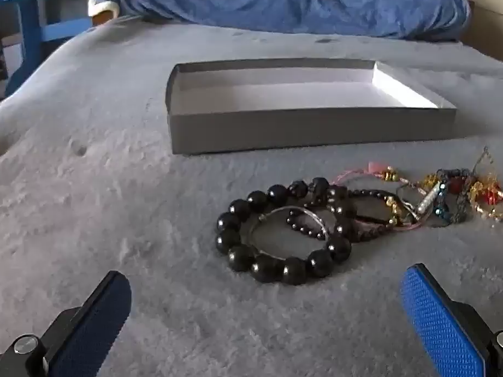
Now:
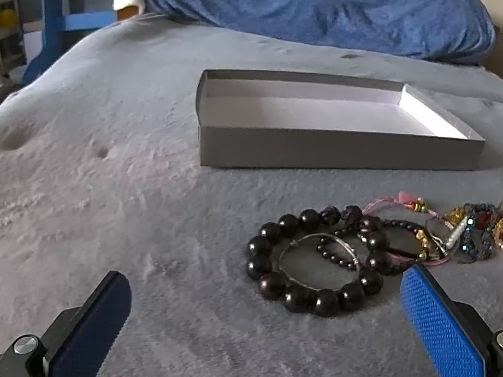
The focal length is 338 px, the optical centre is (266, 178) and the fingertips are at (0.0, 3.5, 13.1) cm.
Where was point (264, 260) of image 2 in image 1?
[233, 234]
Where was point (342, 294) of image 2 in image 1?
[309, 262]
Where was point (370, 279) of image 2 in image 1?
[337, 246]
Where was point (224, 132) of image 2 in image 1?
[193, 119]
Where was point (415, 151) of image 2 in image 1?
[386, 124]
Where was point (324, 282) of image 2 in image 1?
[293, 253]
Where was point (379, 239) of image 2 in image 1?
[346, 207]
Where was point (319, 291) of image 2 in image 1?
[286, 260]
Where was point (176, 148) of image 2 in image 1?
[150, 140]
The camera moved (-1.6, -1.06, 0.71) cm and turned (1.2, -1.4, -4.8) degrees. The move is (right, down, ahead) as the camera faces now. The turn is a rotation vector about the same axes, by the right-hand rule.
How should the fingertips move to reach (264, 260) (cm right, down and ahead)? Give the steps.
Same point in image 1: (233, 234)
Lens distortion: small
With the camera's turn undone = (233, 234) rotated by (-1.2, 1.4, 4.8) degrees = (236, 239)
Disparity in x = 236 − 264 = -28 px
Pixels from centre = 236 − 266 = -30 px
Depth = (focal length × move right − pixels from centre × move ahead) ÷ disparity = (338 × (-1.6) − (-30) × 0.71) ÷ (-28) = (-540.8 − (-21.3)) ÷ (-28) = -519.5 ÷ (-28) = 18.6 cm
Right of the camera = (x − centre x) × depth ÷ focal length = (264 − 266) × 18.6 ÷ 338 = -0.1 cm
Down from the camera = (y − centre y) × depth ÷ focal length = (260 − 178) × 18.6 ÷ 338 = 4.5 cm
From the fingertips = (right, down, depth) − fingertips = (-0.1, 4.5, 18.6) − (0.0, 3.5, 13.1) = (-0.1, 1.0, 5.5) cm
Between the fingers? no
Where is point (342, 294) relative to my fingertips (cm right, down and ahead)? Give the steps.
Same point in image 1: (309, 262)
Lens distortion: too large to triangulate
Estimated depth ≈ 16.2 cm
Right of the camera ≈ 3.8 cm
Down from the camera ≈ 6.0 cm
From the fingertips = (right, down, depth) − fingertips = (3.8, 6.0, 16.2) − (0.0, 3.5, 13.1) = (3.8, 2.5, 3.1) cm
Between the fingers? no
